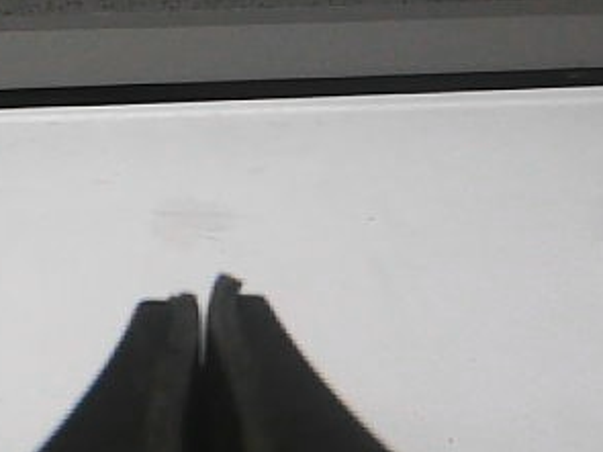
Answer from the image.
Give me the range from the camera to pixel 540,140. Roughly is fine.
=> 0.55 meters.
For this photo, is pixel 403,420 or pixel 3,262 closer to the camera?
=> Pixel 403,420.
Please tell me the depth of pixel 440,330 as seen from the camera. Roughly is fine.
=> 0.41 meters.
